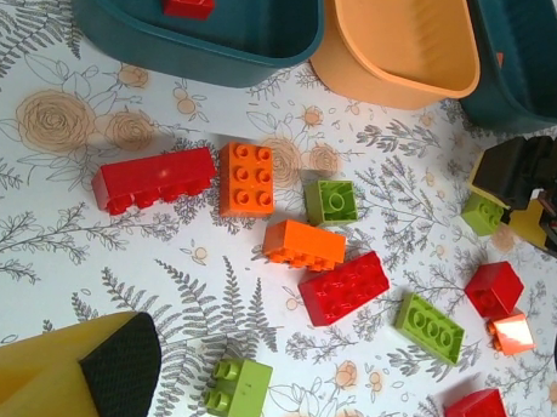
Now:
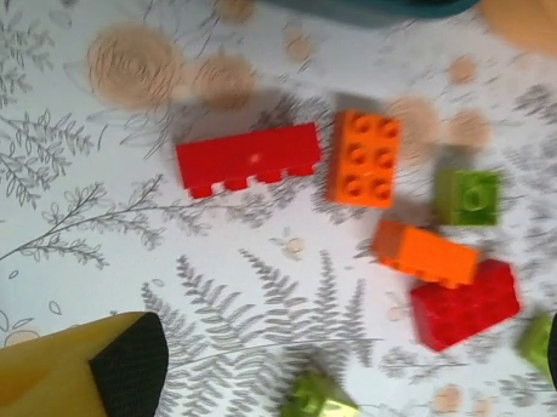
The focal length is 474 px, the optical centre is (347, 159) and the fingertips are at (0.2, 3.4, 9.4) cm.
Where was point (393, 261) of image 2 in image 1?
[280, 248]
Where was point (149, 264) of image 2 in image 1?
[77, 277]
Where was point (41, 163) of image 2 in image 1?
out of view
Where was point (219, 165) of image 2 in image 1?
[134, 180]
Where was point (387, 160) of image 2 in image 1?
[266, 175]
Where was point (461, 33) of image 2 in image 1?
[307, 90]
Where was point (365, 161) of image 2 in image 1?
[249, 177]
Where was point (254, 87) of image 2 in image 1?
[154, 134]
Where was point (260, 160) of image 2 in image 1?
[168, 175]
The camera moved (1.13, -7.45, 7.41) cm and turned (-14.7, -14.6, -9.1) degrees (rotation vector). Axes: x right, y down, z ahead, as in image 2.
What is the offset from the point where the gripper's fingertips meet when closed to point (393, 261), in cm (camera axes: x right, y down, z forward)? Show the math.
In image 1: (280, 248)
Lens distortion: small
With the camera's turn undone = (280, 248) rotated by (14.7, 14.6, 9.1) degrees = (398, 123)
Shift in y = 123 − 261 = -138 px
Pixels from centre = 123 − 159 = -36 px
Depth = (focal length × move down − pixels from centre × move ahead) / shift = (474 × (-7.45) − (-36) × 7.41) / (-138) = (-3531.3 − (-266.76)) / (-138) = -3264.54 / (-138) = 23.7 cm
Right of the camera = (x − centre x) × depth / focal length = (393 − 347) × 23.7 / 474 = 2.3 cm
Down from the camera = (y − centre y) × depth / focal length = (261 − 159) × 23.7 / 474 = 5.1 cm
From the fingertips = (right, down, depth) − fingertips = (2.3, 5.1, 23.7) − (0.2, 3.4, 9.4) = (2.1, 1.7, 14.3) cm
Between the fingers? no
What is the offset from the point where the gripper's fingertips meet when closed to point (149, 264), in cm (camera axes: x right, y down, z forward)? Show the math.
In image 1: (77, 277)
Lens distortion: small
With the camera's turn undone = (77, 277) rotated by (14.7, 14.6, 9.1) degrees = (219, 118)
Shift in y = 118 − 264 = -146 px
Pixels from centre = 118 − 159 = -41 px
Depth = (focal length × move down − pixels from centre × move ahead) / shift = (474 × (-7.45) − (-41) × 7.41) / (-146) = (-3531.3 − (-303.81)) / (-146) = -3227.49 / (-146) = 22.1 cm
Right of the camera = (x − centre x) × depth / focal length = (149 − 347) × 22.1 / 474 = -9.2 cm
Down from the camera = (y − centre y) × depth / focal length = (264 − 159) × 22.1 / 474 = 4.9 cm
From the fingertips = (right, down, depth) − fingertips = (-9.2, 4.9, 22.1) − (0.2, 3.4, 9.4) = (-9.4, 1.5, 12.7) cm
Between the fingers? no
